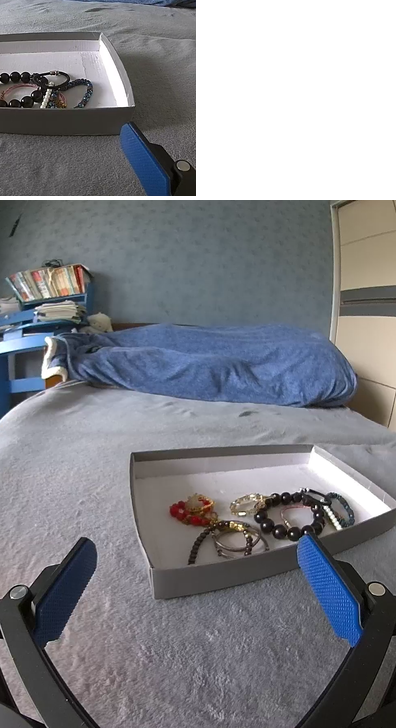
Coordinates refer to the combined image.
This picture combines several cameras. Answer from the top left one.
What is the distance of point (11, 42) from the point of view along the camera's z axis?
1.014 feet

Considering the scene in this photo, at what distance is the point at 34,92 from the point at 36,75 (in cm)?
3.7

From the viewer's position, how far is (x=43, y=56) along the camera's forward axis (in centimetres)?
31.9

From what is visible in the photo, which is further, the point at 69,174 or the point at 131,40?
the point at 131,40

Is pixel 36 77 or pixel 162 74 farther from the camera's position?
pixel 162 74

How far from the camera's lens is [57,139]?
0.622ft

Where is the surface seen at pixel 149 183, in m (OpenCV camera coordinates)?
(0.025, 0.038, 0.082)

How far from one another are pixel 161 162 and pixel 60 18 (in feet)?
1.683

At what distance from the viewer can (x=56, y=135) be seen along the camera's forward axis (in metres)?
0.191

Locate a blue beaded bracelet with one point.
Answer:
[84,91]

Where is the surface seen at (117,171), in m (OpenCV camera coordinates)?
(0.021, 0.064, 0.168)

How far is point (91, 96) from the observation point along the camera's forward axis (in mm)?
247

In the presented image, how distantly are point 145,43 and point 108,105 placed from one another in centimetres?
23.8

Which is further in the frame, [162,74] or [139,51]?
[139,51]

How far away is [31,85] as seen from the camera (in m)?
0.249

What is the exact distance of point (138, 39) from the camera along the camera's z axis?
0.435m

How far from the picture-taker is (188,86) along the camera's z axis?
11.21 inches

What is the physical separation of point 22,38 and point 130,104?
0.740 ft
